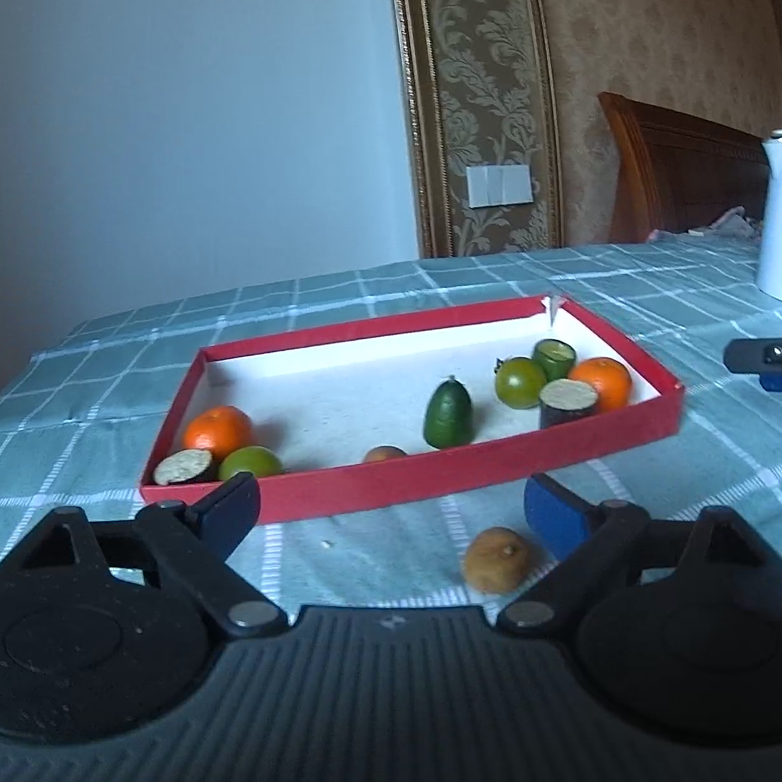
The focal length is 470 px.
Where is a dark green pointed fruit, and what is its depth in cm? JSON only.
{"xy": [448, 414], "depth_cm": 26.6}
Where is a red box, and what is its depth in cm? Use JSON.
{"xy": [466, 467], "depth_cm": 22.8}
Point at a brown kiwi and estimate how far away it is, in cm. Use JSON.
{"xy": [496, 559], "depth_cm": 17.1}
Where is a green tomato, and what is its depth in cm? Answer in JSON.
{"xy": [522, 381], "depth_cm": 29.5}
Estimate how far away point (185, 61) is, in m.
0.689
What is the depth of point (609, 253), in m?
0.691
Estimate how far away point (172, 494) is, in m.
0.207
